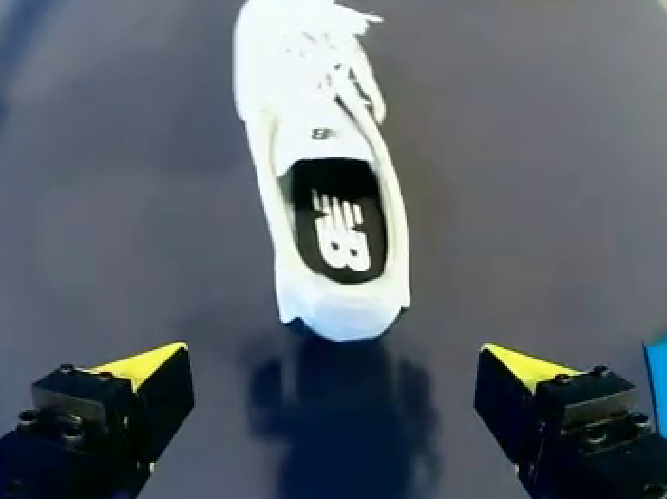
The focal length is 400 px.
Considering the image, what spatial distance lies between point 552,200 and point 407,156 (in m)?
0.131

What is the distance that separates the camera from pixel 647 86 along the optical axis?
0.324 m

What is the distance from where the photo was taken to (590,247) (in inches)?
11.58

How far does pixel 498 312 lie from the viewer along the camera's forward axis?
28.7cm

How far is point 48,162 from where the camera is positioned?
0.310 meters

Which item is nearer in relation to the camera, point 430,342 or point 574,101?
point 430,342

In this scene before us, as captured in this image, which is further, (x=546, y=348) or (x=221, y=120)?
(x=221, y=120)

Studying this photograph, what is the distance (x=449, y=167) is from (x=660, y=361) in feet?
0.866

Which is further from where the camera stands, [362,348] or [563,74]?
[563,74]

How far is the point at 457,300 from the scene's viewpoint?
0.289 m

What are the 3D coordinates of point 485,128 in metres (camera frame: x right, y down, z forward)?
(0.131, -0.102, 0.313)

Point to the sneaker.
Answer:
[323,147]

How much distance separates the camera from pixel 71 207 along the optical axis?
0.303 meters

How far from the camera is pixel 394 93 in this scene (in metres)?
0.318

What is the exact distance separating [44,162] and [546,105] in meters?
0.486

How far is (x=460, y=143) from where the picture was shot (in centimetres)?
31.1

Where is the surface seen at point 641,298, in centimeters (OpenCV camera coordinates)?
(28.0, 5.4, 28.5)

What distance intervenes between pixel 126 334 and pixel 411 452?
9.31 inches
